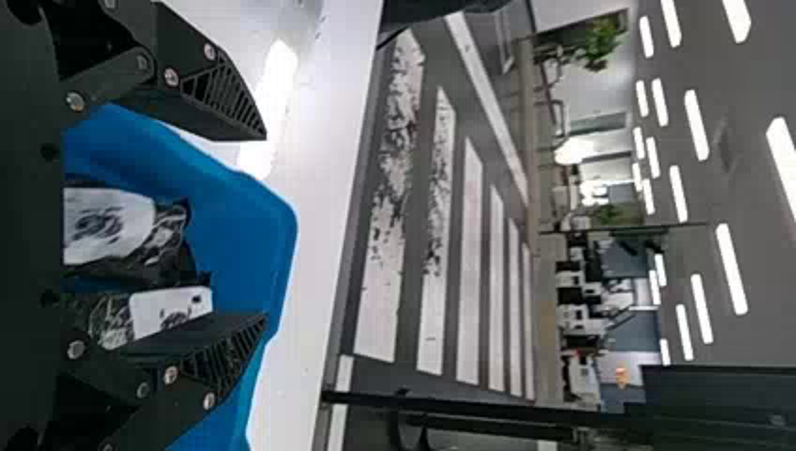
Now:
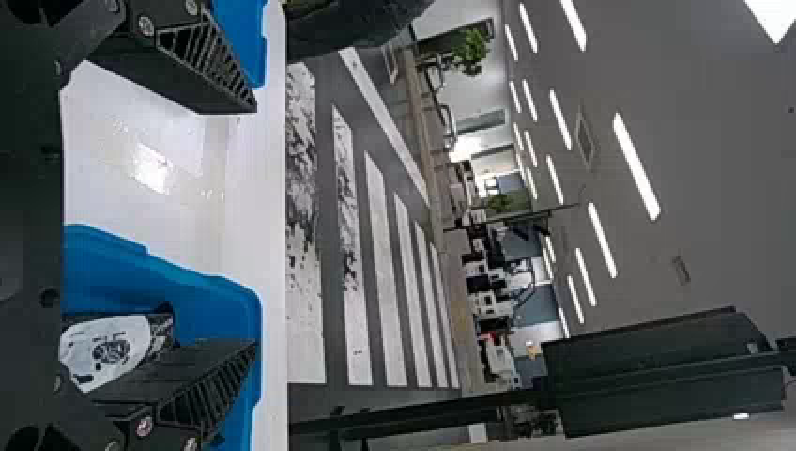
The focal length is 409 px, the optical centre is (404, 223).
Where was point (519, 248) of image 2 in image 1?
[622, 265]
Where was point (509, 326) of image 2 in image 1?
[599, 347]
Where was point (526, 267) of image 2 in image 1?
[628, 287]
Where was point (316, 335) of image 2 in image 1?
[390, 312]
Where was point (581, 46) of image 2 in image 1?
[737, 37]
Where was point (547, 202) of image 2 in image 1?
[665, 217]
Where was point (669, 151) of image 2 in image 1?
out of view
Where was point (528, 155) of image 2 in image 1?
[648, 164]
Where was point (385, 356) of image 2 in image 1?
[459, 349]
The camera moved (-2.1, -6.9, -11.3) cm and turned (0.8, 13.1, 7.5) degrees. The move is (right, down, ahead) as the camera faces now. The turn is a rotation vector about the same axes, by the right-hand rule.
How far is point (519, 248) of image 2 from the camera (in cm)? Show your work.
In image 1: (622, 265)
Lens distortion: small
Corrected for the turn = (622, 265) rotated by (-0.8, -13.1, -7.5) degrees = (517, 246)
Disparity in x = 517 − 519 = -2 px, too small to triangulate
Depth by eye ≈ 917.3 cm
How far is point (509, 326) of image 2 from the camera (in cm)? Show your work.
In image 1: (599, 347)
Lens distortion: small
Corrected for the turn = (599, 347) rotated by (-0.8, -13.1, -7.5) degrees = (508, 324)
Disparity in y = 324 − 326 = -2 px, too small to triangulate
Depth by eye ≈ 955.8 cm
